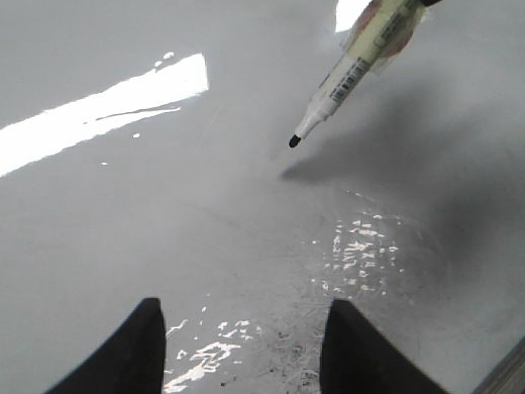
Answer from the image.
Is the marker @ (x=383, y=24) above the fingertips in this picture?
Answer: yes
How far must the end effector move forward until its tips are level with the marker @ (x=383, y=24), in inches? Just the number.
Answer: 6
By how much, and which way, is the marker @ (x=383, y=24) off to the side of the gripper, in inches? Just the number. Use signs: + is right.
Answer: 3
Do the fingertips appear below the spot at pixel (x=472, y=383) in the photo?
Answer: no
